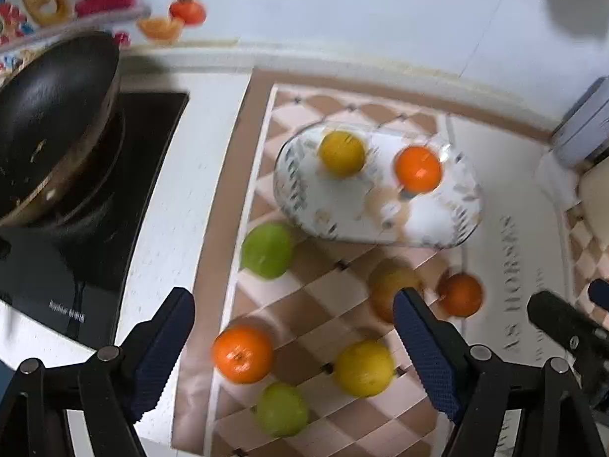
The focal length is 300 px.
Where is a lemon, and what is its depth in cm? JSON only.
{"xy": [340, 151], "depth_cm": 34.9}
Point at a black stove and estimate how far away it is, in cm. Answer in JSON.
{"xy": [65, 274], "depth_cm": 32.6}
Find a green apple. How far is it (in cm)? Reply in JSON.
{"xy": [283, 413], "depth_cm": 24.4}
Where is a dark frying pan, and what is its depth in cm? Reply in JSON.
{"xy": [56, 108], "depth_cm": 35.6}
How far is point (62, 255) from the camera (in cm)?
33.7
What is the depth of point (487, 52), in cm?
36.0
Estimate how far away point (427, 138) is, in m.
0.428
